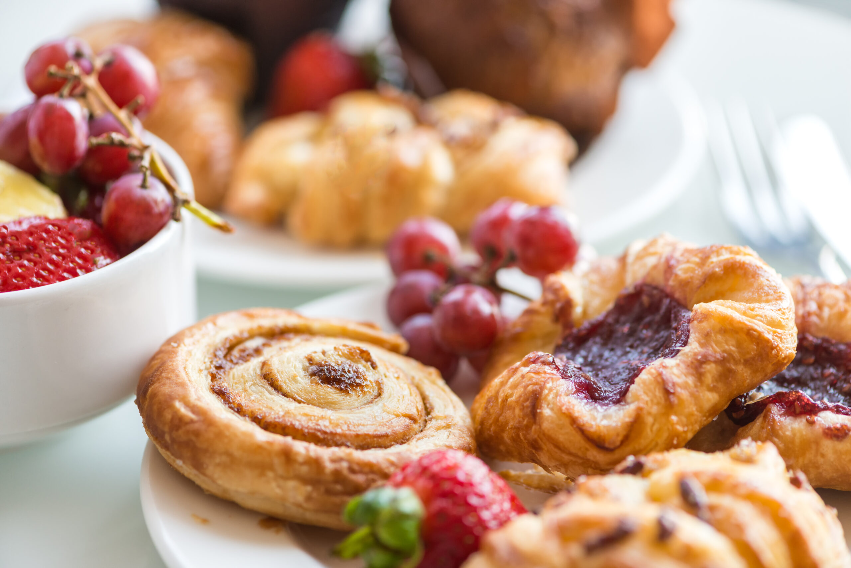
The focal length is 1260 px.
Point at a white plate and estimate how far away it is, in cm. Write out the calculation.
Pixel: (599, 194)
Opposite edges: (203, 275), (701, 134)
Size in the image = sqrt((701 - 203)^2 + (275 - 134)^2) = 518 px
Actual size: about 19.5 cm
Distance from the camera = focal length * actual size / size in the image = 1260 * 19.5 / 518 = 47.4 cm
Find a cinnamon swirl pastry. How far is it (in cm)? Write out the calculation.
Pixel: (295, 410)
Opposite edges: (136, 400), (470, 426)
Size in the image = sqrt((470 - 136)^2 + (426 - 400)^2) = 335 px
Actual size: about 8.4 cm
Distance from the camera = focal length * actual size / size in the image = 1260 * 8.4 / 335 = 31.6 cm
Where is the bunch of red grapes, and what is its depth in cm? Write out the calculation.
Pixel: (469, 287)
Opposite edges: (401, 332), (557, 207)
Size in the image = sqrt((557 - 401)^2 + (332 - 207)^2) = 200 px
Actual size: about 6.0 cm
Distance from the camera = focal length * actual size / size in the image = 1260 * 6.0 / 200 = 37.8 cm
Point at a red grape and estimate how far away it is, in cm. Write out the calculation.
Pixel: (58, 133)
Opposite edges: (55, 95), (59, 174)
Size in the image = sqrt((59 - 55)^2 + (174 - 95)^2) = 79 px
Actual size: about 2.1 cm
Distance from the camera = focal length * actual size / size in the image = 1260 * 2.1 / 79 = 33.5 cm
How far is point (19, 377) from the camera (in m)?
0.320
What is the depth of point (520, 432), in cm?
31.3
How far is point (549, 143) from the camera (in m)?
0.474
